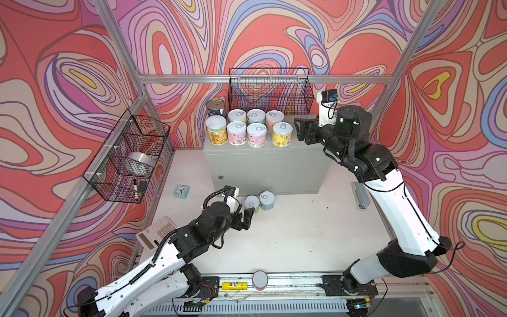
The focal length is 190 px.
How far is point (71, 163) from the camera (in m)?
0.589
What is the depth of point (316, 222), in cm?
92.8
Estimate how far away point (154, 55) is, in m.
0.850
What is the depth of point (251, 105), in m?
1.055
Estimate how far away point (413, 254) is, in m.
0.411
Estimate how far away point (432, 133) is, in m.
0.732
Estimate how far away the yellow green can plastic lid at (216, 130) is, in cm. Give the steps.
Opposite edges: (215, 114), (218, 145)
Real span ≈ 11.7 cm
Apparent span = √((218 − 215)² + (145 − 114)²) = 31 px
Distance = focal length × real span ÷ apparent span = 190 × 11.7 ÷ 31 = 71.7 cm
